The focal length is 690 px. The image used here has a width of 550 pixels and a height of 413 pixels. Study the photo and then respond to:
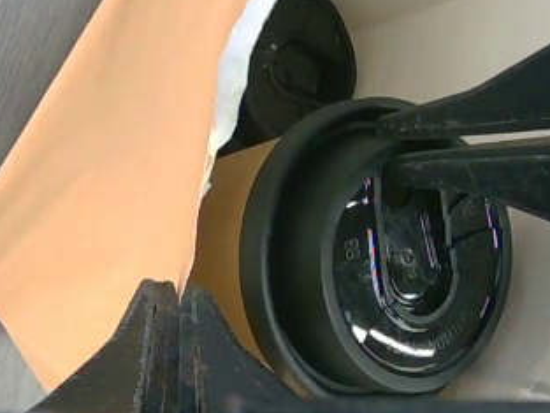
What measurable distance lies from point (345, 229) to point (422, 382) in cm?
4.6

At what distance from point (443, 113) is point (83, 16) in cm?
28.3

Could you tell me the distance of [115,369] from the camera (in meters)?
0.09

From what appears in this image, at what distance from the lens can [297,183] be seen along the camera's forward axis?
0.591 ft

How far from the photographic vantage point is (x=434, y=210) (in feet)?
0.63

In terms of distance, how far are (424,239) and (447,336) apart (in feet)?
0.09

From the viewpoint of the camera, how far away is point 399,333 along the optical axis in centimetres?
18.5

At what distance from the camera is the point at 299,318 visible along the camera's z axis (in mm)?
175

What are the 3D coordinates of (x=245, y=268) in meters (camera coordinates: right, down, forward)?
(-0.008, 0.016, 0.177)

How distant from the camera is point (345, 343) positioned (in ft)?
0.57

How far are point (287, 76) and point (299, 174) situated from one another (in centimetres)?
14.5

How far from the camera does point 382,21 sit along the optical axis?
1.050 ft

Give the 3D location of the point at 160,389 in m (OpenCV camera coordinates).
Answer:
(-0.015, 0.023, 0.087)

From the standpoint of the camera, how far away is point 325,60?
1.069ft

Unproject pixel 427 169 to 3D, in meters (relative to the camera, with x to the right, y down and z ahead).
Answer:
(0.035, -0.009, 0.165)

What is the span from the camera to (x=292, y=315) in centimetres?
17.7
